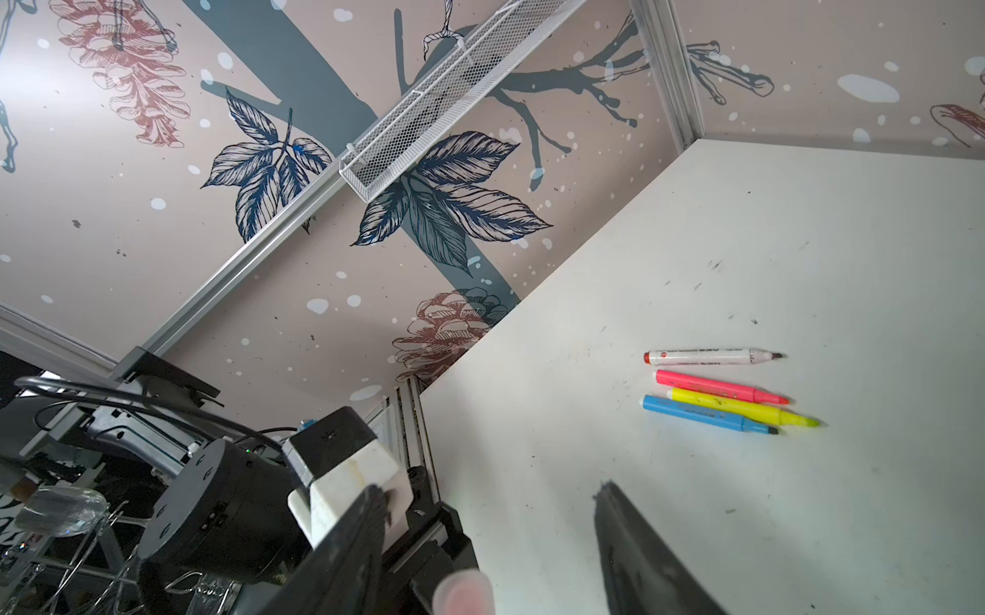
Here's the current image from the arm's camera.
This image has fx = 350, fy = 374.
(1) Sorting detections by x ascending, would the pink pen at 672,378 come after or before an object sitting exactly at the image centre?
Solution: after
(2) Suppose the robot wants the pink pen at 672,378 dead centre in its view. Should it rotate the camera left or right?
Solution: right
(3) If the camera swivels sideways, in which direction, left or right, does the yellow pen at 761,413 get centred before it is lost?
Solution: right
